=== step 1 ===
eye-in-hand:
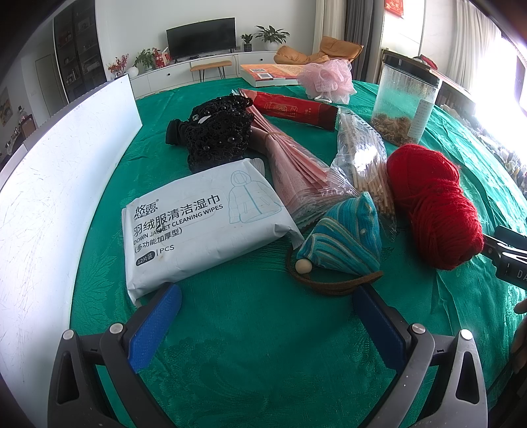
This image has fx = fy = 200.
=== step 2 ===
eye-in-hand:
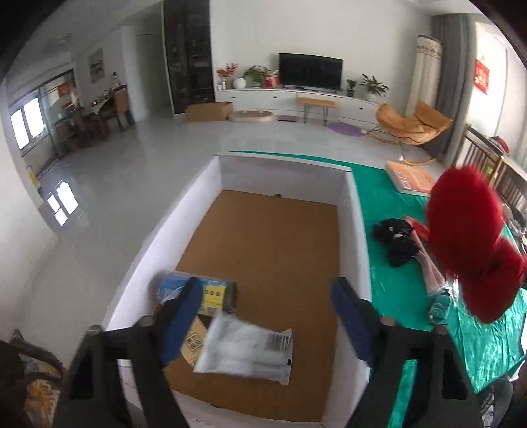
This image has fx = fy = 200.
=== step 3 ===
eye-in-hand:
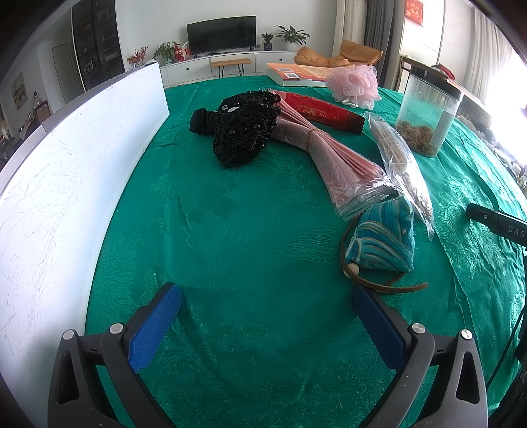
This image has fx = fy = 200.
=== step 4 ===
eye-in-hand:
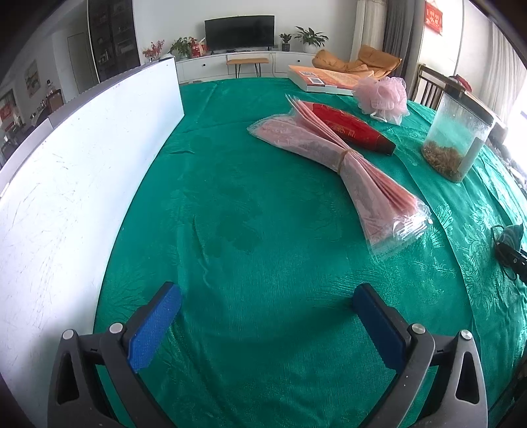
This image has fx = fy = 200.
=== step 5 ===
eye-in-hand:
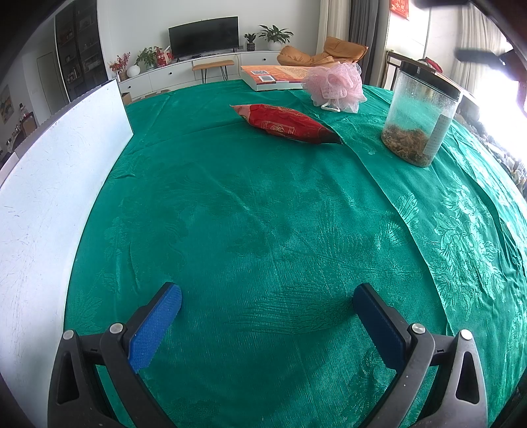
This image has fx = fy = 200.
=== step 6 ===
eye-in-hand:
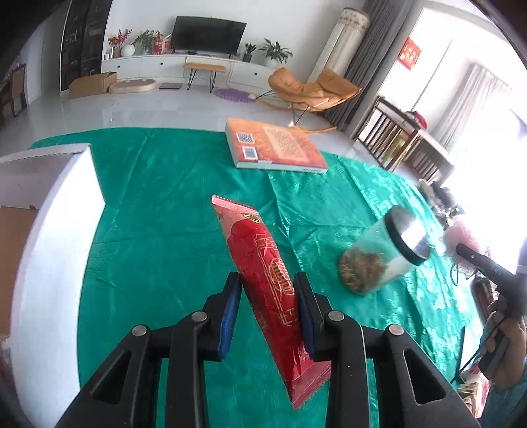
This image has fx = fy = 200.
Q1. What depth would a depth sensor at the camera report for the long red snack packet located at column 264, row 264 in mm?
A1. 108

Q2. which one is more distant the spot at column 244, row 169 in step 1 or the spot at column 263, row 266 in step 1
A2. spot at column 244, row 169 in step 1

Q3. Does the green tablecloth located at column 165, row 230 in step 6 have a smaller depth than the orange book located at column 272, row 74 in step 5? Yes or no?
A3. Yes.

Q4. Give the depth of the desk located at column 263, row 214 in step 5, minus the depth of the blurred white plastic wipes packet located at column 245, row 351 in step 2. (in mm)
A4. -97

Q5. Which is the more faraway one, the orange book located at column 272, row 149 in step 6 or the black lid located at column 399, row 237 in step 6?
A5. orange book

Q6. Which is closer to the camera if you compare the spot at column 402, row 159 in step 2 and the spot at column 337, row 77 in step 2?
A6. spot at column 402, row 159 in step 2

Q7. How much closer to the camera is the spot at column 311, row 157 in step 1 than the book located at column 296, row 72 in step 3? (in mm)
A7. 206

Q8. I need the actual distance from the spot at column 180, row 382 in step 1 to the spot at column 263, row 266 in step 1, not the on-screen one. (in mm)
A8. 84

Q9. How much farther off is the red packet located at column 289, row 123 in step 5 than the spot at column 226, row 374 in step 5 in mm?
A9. 104

